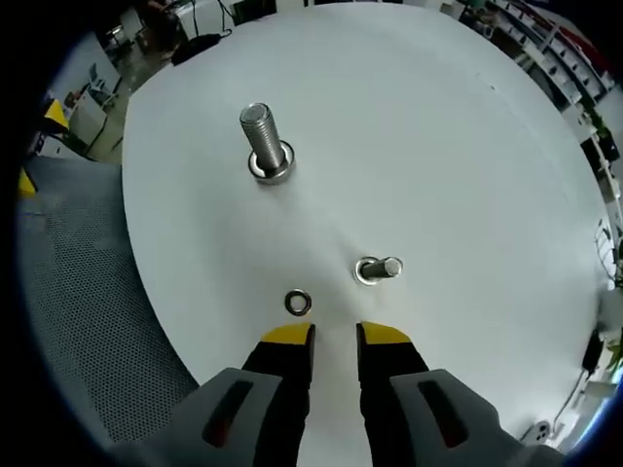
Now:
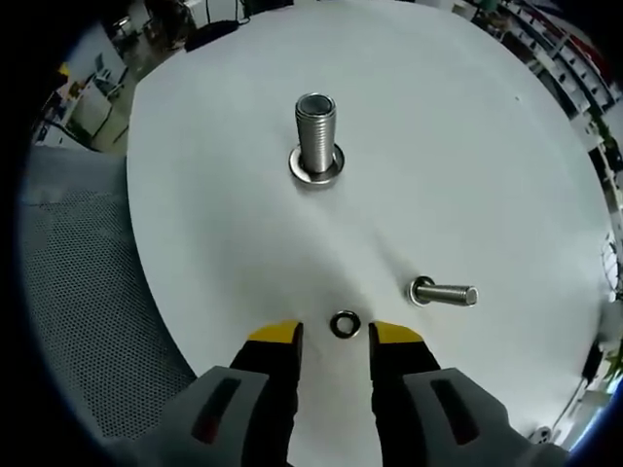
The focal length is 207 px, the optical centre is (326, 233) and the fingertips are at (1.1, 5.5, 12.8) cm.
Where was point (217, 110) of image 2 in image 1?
[197, 119]
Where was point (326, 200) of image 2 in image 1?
[281, 194]
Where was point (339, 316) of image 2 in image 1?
[291, 294]
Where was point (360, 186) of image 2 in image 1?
[312, 179]
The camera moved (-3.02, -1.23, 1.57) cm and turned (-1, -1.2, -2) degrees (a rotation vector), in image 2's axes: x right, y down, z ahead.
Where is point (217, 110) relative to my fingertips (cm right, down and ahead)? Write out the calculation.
Match in image 1: (197, 119)
Lens distortion: too large to triangulate
Estimated depth ≈ 16.0 cm
Right of the camera ≈ -11.0 cm
Down from the camera ≈ -12.5 cm
Offset = (right, down, depth) - fingertips = (-11.0, -12.5, 16.0) - (1.1, 5.5, 12.8) = (-12.1, -18.0, 3.2) cm
If I closed now, would that point be between the fingertips? no
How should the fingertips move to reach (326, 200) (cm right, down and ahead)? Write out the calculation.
Match in image 1: (281, 194)
Lens distortion: small
With the camera's turn undone = (281, 194) rotated by (1, 1.2, 2) degrees = (287, 189)
Parallax in x = 287 - 326 = -39 px
Pixels from centre = 287 - 326 = -39 px
Depth = (focal length × move right - pixels from centre × move ahead) / parallax = (207 × (-3.02) - (-39) × 1.57) / (-39) = (-625.14 - (-61.23)) / (-39) = -563.91 / (-39) = 14.5 cm
Right of the camera = (x - centre x) × depth / focal length = (326 - 326) × 14.5 / 207 = 0.0 cm
Down from the camera = (y - centre y) × depth / focal length = (200 - 233) × 14.5 / 207 = -2.3 cm
Offset = (right, down, depth) - fingertips = (0.0, -2.3, 14.5) - (1.1, 5.5, 12.8) = (-1.1, -7.8, 1.7) cm
If I closed now, would that point be between the fingertips? no
